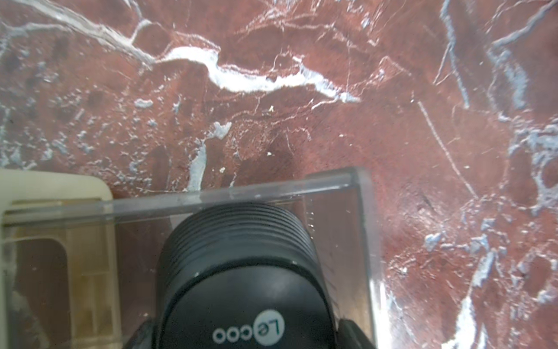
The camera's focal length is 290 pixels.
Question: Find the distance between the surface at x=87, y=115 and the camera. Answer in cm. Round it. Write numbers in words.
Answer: fifteen centimetres

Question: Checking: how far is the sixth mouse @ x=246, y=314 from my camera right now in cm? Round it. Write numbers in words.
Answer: eight centimetres

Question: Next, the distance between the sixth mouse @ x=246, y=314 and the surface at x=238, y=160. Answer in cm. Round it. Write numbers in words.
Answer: nine centimetres

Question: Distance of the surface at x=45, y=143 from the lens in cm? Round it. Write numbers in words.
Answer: fifteen centimetres

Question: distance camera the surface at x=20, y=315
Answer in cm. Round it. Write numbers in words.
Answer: fifteen centimetres

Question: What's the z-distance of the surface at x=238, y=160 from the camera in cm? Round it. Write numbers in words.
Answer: sixteen centimetres

